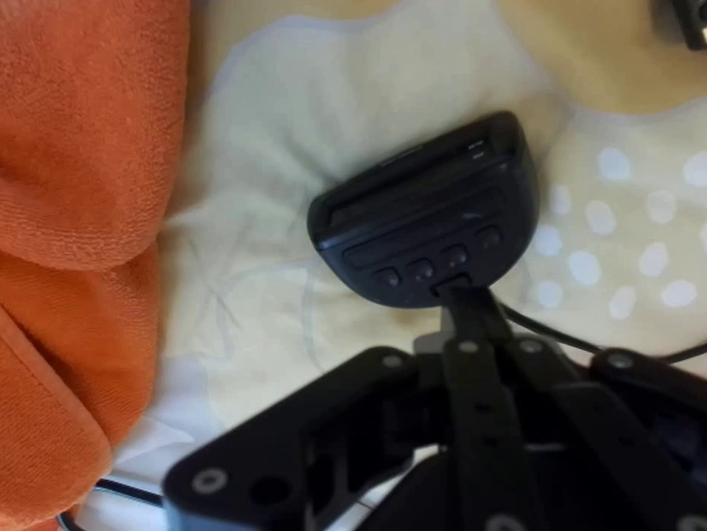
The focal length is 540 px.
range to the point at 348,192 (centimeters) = 23
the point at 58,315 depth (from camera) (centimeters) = 26
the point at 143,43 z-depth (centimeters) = 20
